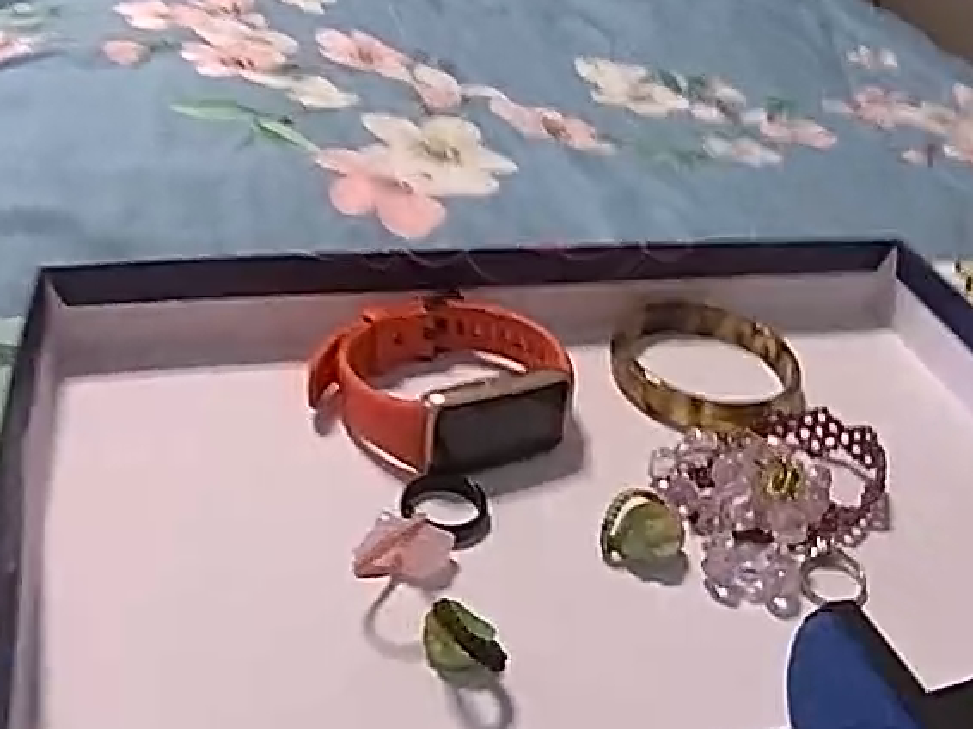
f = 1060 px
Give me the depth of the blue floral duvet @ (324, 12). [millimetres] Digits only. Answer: 898
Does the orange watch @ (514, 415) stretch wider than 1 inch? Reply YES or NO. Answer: YES
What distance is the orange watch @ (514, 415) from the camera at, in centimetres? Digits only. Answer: 27.8
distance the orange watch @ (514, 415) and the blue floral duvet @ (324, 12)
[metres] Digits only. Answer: 0.689
